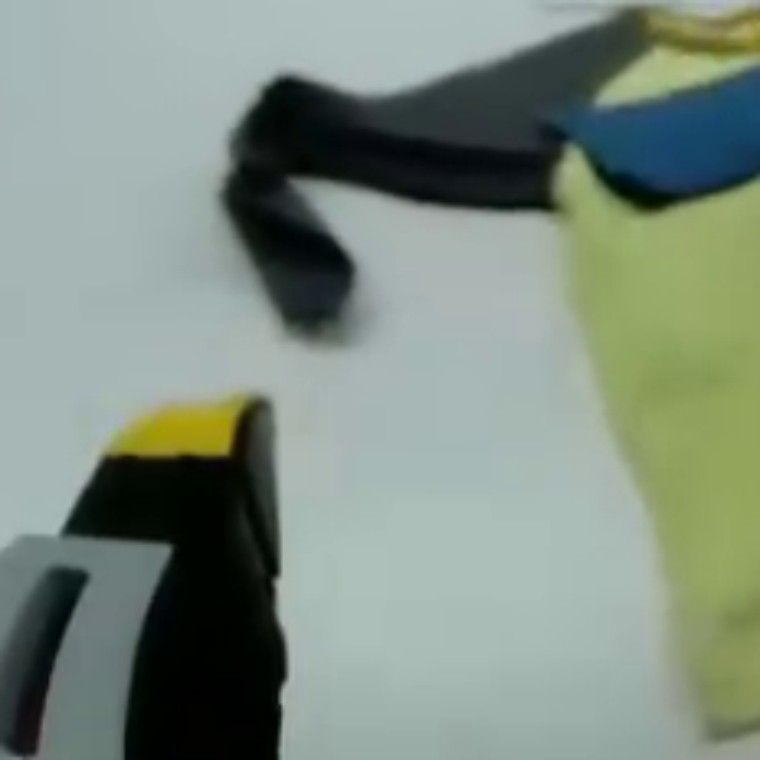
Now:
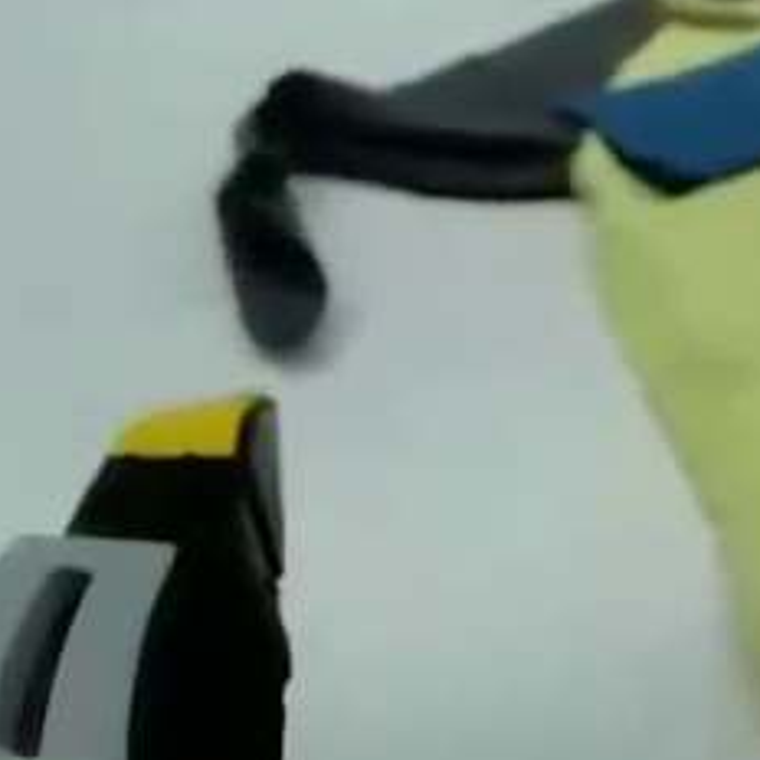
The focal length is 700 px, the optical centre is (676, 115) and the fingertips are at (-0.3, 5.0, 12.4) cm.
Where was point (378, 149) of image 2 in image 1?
[370, 155]
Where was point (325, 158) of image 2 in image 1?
[321, 163]
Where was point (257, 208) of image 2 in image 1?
[259, 207]
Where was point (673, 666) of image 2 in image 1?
[621, 674]
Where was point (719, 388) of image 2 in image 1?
[681, 403]
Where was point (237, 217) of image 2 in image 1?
[241, 216]
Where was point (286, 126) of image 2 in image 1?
[277, 133]
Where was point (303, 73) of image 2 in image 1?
[295, 79]
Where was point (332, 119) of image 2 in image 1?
[324, 126]
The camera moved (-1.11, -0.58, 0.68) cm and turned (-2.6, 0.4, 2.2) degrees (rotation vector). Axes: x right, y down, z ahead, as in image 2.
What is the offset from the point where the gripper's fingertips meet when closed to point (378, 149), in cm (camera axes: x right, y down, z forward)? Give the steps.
Match in image 1: (370, 155)
Lens distortion: too large to triangulate
Estimated depth: about 30.6 cm
Right of the camera: about -14.0 cm
Down from the camera: about 1.6 cm
Offset = (right, down, depth) - fingertips = (-14.0, 1.6, 30.6) - (-0.3, 5.0, 12.4) = (-13.7, -3.4, 18.2) cm
Is that point where the fingertips would close? no
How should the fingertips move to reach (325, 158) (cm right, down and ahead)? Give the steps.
Match in image 1: (321, 163)
Lens distortion: too large to triangulate
Estimated depth: about 29.8 cm
Right of the camera: about -16.4 cm
Down from the camera: about 2.0 cm
Offset = (right, down, depth) - fingertips = (-16.4, 2.0, 29.8) - (-0.3, 5.0, 12.4) = (-16.1, -3.0, 17.4) cm
Is that point where the fingertips would close? no
